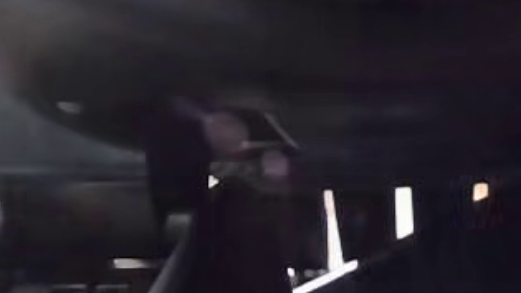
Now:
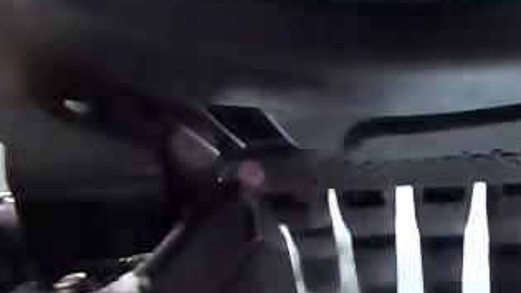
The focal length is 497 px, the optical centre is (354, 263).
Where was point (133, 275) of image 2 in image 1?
moved
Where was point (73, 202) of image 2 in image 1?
moved
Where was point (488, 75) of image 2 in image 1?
moved
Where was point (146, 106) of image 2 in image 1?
on the gripper
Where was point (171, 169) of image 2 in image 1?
on the gripper
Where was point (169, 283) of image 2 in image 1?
on the gripper
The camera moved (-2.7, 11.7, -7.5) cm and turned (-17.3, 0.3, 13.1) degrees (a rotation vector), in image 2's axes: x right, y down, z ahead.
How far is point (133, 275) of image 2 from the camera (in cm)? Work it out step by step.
Match in image 1: it moved, so can't triangulate
Estimated depth: about 5.1 cm
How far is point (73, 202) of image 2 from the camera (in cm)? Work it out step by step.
Match in image 1: it moved, so can't triangulate
Estimated depth: about 6.0 cm
